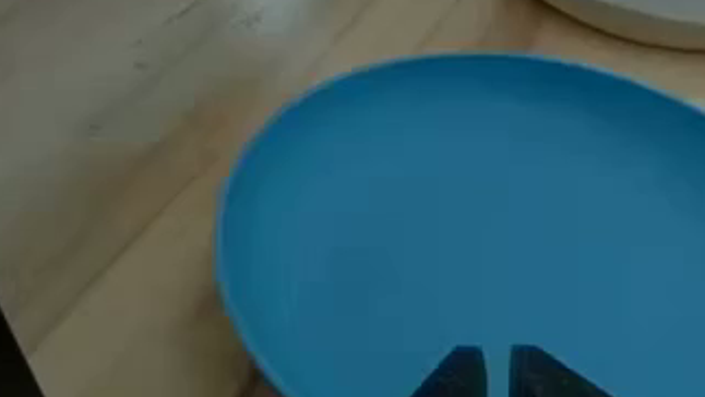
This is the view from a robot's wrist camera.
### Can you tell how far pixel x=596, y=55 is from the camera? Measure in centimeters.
Around 37.0 centimeters

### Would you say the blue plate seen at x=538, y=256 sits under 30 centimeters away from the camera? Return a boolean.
True

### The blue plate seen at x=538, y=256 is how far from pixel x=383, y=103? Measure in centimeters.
Around 8.5 centimeters

